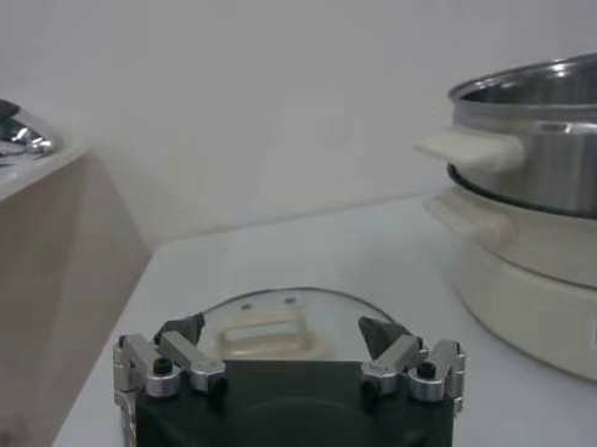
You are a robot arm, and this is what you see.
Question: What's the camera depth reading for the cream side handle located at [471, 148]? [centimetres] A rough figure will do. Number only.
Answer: 30

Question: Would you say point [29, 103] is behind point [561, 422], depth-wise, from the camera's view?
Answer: yes

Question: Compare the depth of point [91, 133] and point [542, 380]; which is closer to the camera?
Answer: point [542, 380]

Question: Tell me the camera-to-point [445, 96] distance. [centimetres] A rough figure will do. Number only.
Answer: 67

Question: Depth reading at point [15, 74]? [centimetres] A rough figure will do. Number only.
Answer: 60

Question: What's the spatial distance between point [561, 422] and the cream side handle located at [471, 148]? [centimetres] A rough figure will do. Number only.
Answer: 21

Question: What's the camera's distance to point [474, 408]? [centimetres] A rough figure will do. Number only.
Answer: 33

